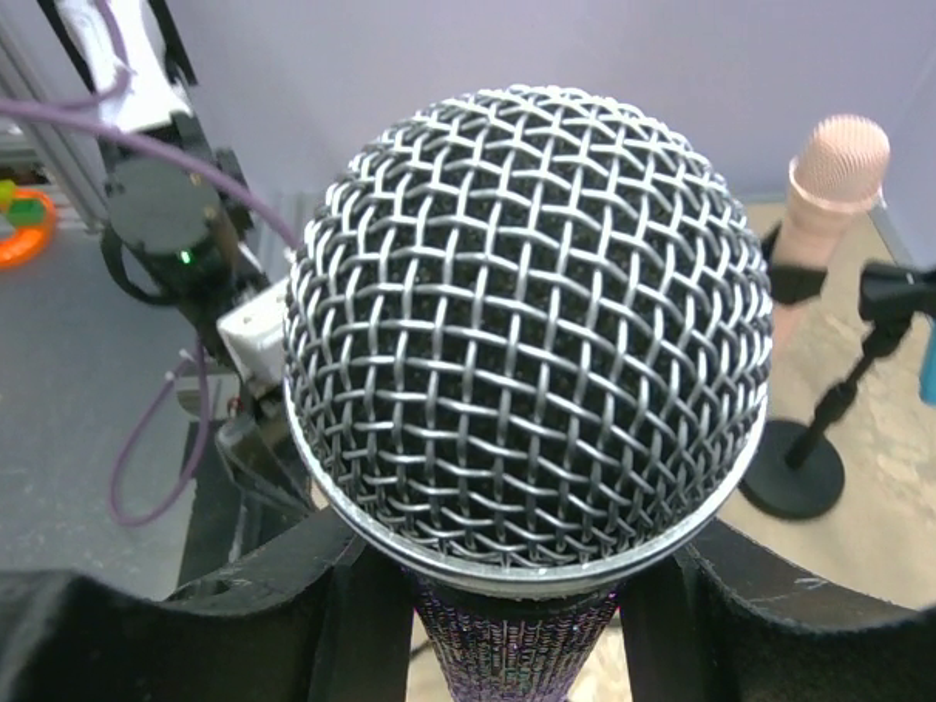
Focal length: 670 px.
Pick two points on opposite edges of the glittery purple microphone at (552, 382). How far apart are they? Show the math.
Actual size ≈ 5.9 cm
Opposite edges: (393, 126), (661, 558)
Apparent size = sqrt((661 - 393)^2 + (558 - 126)^2) = 508 px
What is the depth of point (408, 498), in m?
0.07
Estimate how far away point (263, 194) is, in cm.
88.2
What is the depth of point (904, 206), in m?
0.88
